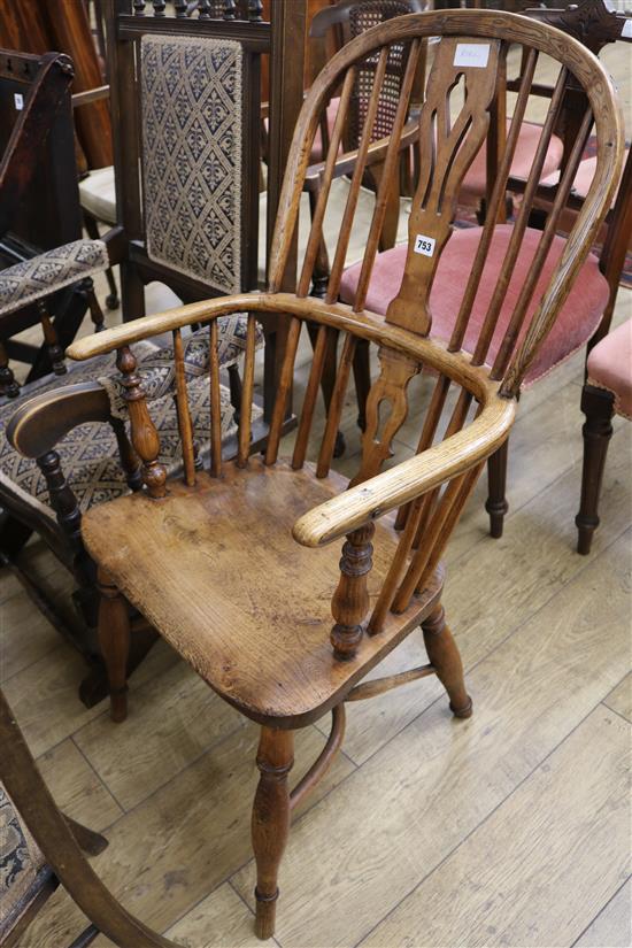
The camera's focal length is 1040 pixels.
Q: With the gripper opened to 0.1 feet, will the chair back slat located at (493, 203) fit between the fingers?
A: Yes.
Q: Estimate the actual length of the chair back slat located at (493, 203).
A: 1.4 feet.
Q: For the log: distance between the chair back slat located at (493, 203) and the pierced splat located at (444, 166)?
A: 0.3 feet.
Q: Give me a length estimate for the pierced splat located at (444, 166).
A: 1.3 feet.
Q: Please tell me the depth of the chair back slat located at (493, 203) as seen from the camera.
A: 4.6 feet.
